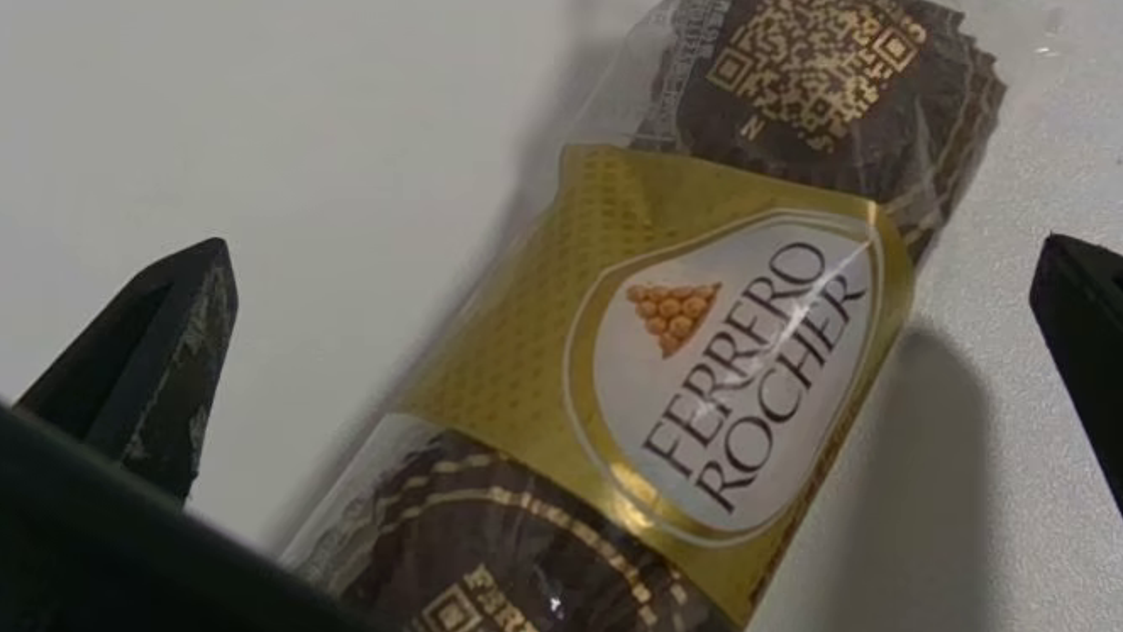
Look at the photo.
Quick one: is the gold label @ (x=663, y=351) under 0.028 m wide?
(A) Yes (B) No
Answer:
(B) No
